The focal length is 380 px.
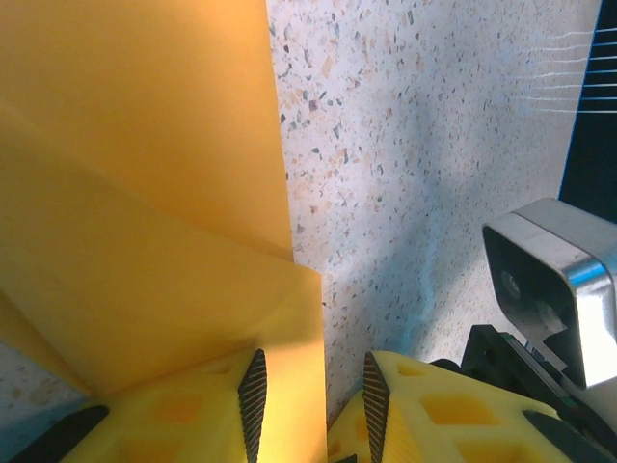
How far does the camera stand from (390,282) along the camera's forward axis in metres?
0.156

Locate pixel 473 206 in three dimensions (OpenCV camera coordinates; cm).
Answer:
(9.9, -1.4, 22.5)

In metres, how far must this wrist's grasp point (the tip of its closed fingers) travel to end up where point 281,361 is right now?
0.014

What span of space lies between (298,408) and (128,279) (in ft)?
0.239

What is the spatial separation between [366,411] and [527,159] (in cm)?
30.2

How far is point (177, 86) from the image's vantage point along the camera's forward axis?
6.8 cm

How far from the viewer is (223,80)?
76 millimetres

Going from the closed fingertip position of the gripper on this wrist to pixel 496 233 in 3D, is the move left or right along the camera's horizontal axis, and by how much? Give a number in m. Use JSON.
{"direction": "right", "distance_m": 0.056}

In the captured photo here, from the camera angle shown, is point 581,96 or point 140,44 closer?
point 140,44

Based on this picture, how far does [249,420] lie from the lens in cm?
7.6

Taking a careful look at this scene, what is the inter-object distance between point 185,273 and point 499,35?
0.211m

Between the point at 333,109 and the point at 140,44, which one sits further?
the point at 333,109

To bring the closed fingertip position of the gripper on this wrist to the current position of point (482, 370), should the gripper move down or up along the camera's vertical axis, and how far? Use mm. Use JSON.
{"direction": "down", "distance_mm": 22}

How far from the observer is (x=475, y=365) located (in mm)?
155

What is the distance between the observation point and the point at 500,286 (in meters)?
0.125

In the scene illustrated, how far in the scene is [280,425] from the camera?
0.360 ft

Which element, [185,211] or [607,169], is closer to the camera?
[185,211]

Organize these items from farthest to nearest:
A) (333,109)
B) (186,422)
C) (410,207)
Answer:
(410,207), (333,109), (186,422)

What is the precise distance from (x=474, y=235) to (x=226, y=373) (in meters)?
0.206

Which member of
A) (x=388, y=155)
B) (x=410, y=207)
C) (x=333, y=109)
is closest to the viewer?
(x=333, y=109)

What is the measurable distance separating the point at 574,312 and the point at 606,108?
61.1cm

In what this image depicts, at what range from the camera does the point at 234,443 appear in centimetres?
6.5

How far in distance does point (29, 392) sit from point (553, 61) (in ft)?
1.328

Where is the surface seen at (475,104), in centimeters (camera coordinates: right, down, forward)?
(8.6, -6.5, 19.2)

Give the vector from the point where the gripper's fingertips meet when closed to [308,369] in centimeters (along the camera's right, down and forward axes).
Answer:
(-0.1, 0.8, 2.2)

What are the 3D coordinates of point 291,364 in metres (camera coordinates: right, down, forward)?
(-0.005, 0.038, 0.107)

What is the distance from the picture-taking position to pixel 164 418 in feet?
0.207
